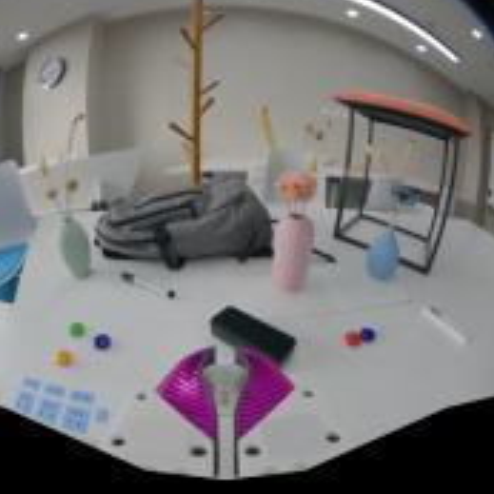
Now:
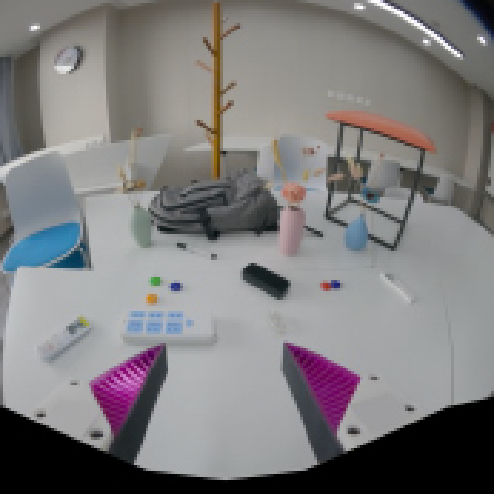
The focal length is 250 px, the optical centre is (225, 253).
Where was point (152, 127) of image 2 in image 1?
[134, 148]
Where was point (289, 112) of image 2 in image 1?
[281, 131]
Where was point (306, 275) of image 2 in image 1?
[320, 323]
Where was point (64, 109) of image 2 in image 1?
[44, 126]
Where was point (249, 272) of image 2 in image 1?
[224, 324]
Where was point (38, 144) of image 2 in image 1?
[20, 164]
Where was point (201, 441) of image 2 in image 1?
out of view
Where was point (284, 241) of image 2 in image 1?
[281, 269]
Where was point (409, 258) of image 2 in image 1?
[447, 283]
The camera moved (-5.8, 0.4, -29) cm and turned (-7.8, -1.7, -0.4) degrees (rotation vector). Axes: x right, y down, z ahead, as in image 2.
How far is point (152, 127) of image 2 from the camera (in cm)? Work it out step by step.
Same point in image 1: (134, 148)
Lens distortion: too large to triangulate
Estimated depth ~ 258.1 cm
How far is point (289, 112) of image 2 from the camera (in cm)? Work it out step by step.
Same point in image 1: (281, 131)
Lens distortion: too large to triangulate
Estimated depth ~ 247.6 cm
